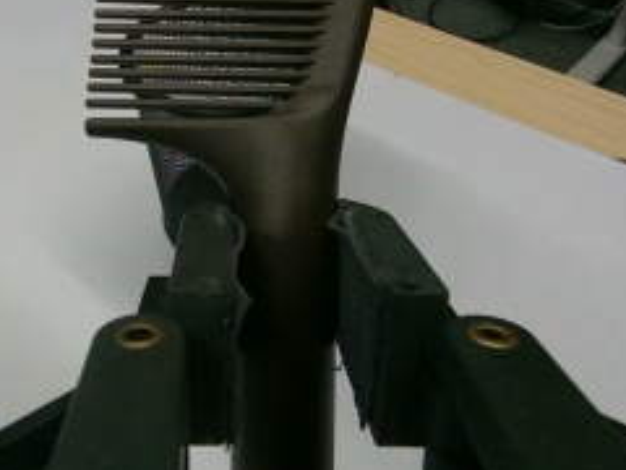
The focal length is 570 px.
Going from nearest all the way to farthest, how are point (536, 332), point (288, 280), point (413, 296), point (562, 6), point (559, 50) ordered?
point (413, 296)
point (288, 280)
point (536, 332)
point (559, 50)
point (562, 6)

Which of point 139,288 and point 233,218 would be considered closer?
point 233,218

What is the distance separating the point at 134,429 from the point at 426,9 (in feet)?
6.065

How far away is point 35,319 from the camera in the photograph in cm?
24.5

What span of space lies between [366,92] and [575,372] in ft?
0.647

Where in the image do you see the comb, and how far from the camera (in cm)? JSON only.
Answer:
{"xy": [259, 147], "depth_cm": 9.3}

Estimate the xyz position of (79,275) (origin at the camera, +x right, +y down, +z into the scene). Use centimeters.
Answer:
(-11.2, 2.0, 26.1)

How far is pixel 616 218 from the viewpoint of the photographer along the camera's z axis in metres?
0.296

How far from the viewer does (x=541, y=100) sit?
0.392 meters

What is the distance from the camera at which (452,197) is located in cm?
30.3

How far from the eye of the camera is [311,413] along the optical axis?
96mm

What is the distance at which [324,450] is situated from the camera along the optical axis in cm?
9.9

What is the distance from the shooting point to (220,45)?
96 mm

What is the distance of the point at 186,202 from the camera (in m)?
0.240

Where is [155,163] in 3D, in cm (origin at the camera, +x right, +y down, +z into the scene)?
(-7.2, -3.3, 25.2)

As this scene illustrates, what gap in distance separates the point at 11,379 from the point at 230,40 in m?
0.196

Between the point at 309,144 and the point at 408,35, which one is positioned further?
the point at 408,35

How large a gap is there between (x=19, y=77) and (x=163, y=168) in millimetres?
197
